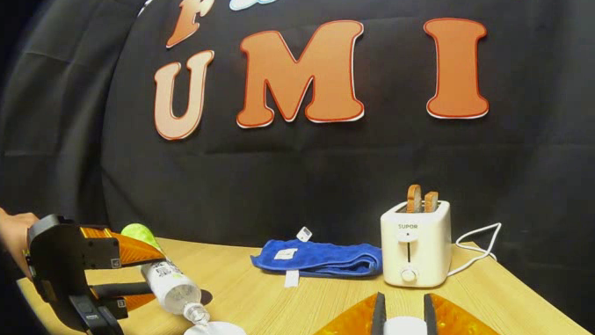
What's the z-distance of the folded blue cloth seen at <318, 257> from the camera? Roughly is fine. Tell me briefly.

The distance between the lens and the folded blue cloth seen at <318, 257> is 63cm.

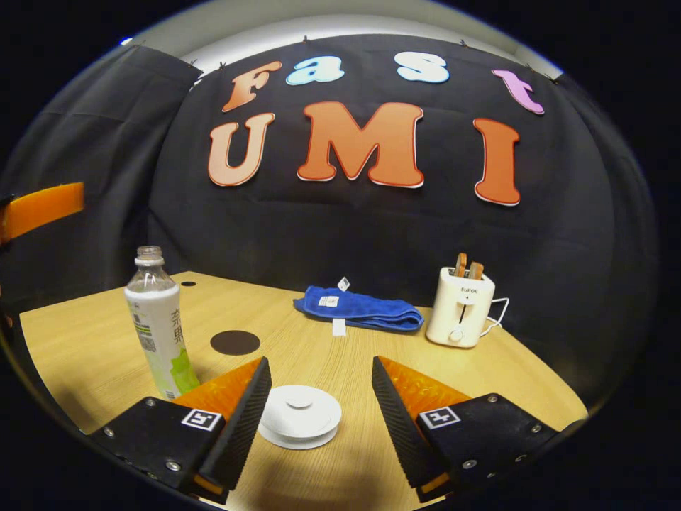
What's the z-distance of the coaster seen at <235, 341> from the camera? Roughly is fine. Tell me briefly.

The distance between the lens and the coaster seen at <235, 341> is 37cm.

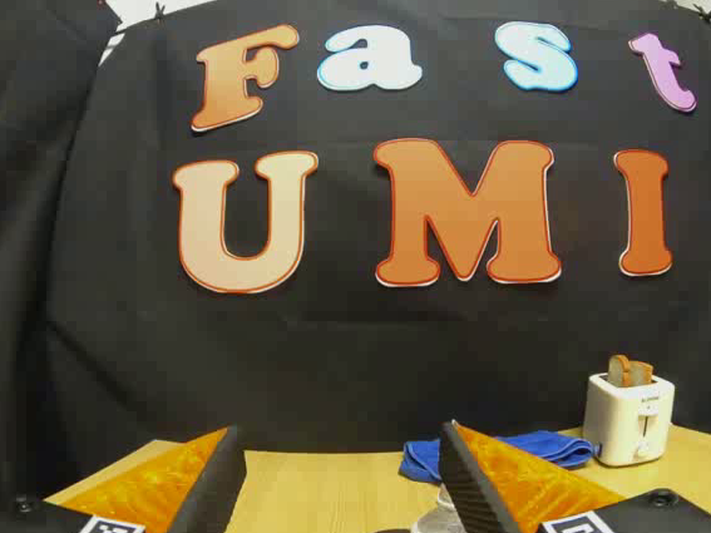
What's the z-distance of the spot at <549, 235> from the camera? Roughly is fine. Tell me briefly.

The distance between the lens and the spot at <549, 235> is 69cm.

